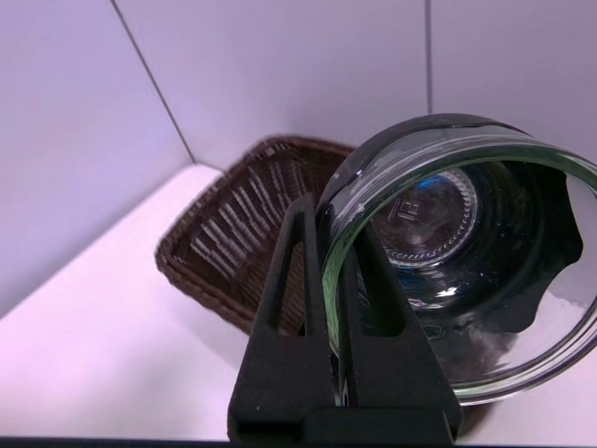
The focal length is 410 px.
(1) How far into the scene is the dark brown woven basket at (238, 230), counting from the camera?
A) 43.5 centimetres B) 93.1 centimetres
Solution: A) 43.5 centimetres
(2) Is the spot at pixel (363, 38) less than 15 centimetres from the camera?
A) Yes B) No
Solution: B) No
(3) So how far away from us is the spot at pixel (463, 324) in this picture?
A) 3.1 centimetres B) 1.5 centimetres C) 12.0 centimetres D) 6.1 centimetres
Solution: C) 12.0 centimetres
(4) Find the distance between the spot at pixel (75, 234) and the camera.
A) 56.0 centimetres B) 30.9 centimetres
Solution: A) 56.0 centimetres
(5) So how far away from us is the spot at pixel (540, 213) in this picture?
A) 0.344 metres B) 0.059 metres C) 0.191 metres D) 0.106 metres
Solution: D) 0.106 metres
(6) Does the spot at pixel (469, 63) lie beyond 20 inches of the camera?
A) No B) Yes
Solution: A) No
